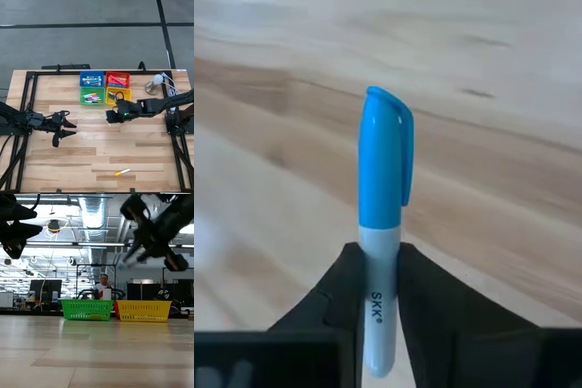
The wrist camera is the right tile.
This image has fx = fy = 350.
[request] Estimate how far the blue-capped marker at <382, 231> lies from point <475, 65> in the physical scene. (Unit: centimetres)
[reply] Roughly 13.7cm in a straight line.
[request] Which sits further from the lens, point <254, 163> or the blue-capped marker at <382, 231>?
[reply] The more distant is point <254, 163>.
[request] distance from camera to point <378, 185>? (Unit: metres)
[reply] 0.095m from the camera.
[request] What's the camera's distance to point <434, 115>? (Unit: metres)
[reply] Roughly 0.212m.
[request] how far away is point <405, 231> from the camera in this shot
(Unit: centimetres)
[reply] Close to 23.1cm.
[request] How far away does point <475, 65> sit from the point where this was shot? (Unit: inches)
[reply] 7.7in or so.
